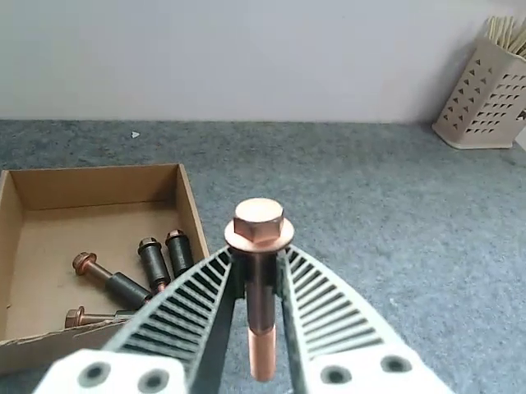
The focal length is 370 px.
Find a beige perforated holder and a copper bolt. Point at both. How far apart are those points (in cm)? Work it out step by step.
Beige perforated holder: at (484, 89), depth ≈ 53.9 cm
Copper bolt: at (258, 238), depth ≈ 11.4 cm
Gap in the image plane ≈ 36.2 cm
Depth gap = 53.9 - 11.4 = 42.5 cm
Distance = √(gap in the image plane² + depth gap²) = √(36.2² + 42.5²) = 55.8 cm
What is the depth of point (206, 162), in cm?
45.0
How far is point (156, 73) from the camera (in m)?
0.443
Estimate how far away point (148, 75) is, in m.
0.441
